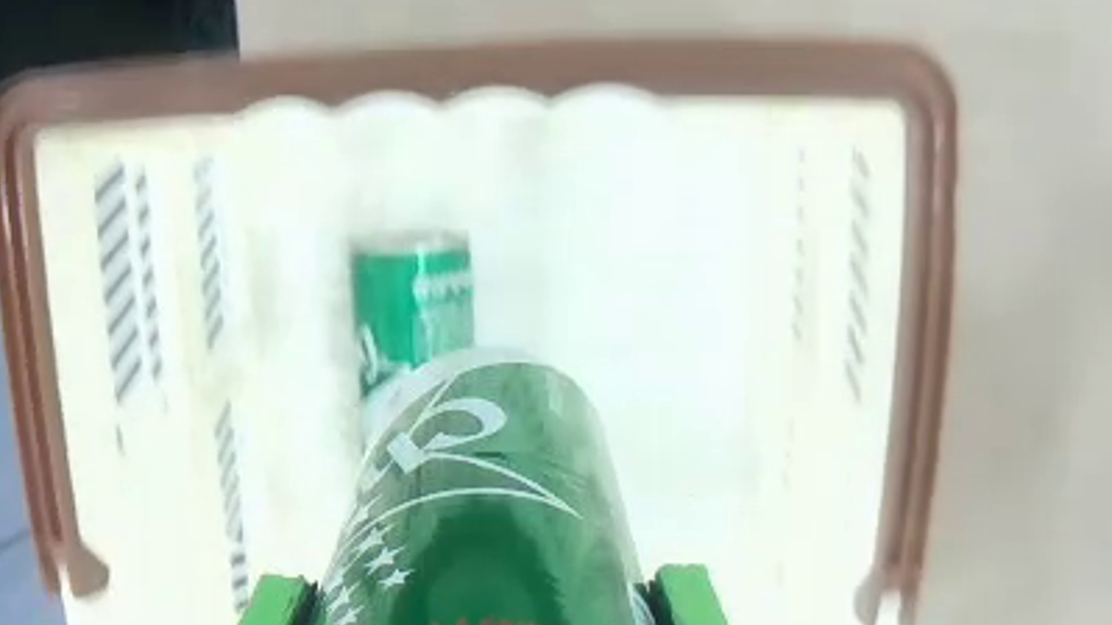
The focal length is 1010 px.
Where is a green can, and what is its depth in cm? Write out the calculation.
Location: (413, 277)
Edge pixels: (355, 313), (472, 313)
Apparent size = 472 - 355 = 117 px
True size ≈ 4.8 cm
Distance from the camera = focal length * true size / apparent size = 1010 * 4.8 / 117 = 41.4 cm
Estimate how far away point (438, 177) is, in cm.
43.9
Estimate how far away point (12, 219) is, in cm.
26.4
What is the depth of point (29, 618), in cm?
154.7
